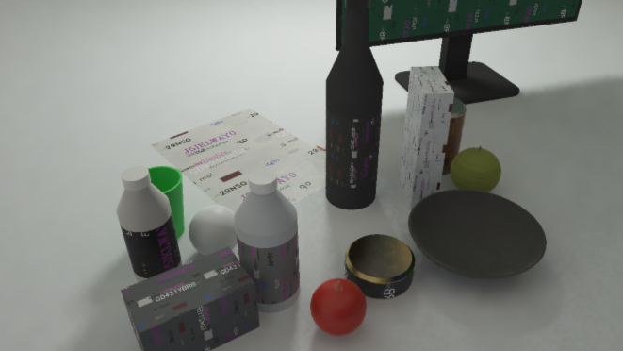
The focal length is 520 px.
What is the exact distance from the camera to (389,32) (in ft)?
3.238

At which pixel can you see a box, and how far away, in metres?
(425, 133), 0.683 metres

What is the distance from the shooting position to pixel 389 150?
2.945ft

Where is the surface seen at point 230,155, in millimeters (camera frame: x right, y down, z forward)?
(-138, -35, 892)

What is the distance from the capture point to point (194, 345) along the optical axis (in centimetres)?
55.1

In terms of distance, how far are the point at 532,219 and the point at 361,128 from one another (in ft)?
0.827

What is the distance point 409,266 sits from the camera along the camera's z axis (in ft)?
2.034

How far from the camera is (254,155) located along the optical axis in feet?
2.923

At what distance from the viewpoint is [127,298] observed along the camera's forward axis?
53.7 cm

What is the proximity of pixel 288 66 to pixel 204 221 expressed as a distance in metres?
0.632

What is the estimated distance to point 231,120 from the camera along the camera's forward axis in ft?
3.258

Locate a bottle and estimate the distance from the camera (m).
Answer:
(353, 112), 0.675 m

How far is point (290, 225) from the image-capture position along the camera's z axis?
0.555m

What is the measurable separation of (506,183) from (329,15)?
2.833 ft

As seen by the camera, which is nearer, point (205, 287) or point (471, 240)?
point (205, 287)

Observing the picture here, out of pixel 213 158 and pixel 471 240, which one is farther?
pixel 213 158

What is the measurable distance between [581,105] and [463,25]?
0.914ft

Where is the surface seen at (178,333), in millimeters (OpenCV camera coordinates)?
(-134, 159, 529)

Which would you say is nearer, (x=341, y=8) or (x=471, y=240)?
(x=471, y=240)
